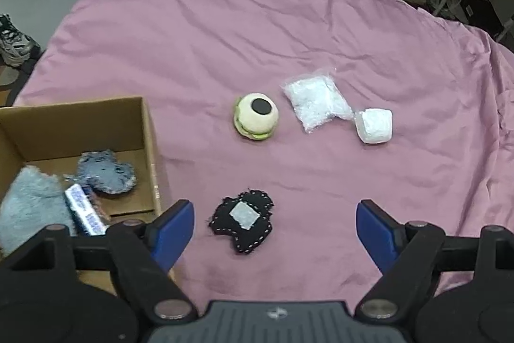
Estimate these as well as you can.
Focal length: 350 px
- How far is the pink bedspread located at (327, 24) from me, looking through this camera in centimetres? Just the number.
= 56
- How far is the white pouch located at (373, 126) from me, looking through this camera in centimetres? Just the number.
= 43
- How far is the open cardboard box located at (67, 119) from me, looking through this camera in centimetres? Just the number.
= 29
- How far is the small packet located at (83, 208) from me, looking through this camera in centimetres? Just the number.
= 26
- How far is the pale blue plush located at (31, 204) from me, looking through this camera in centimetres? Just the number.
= 23
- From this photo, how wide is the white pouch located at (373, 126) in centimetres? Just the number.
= 5
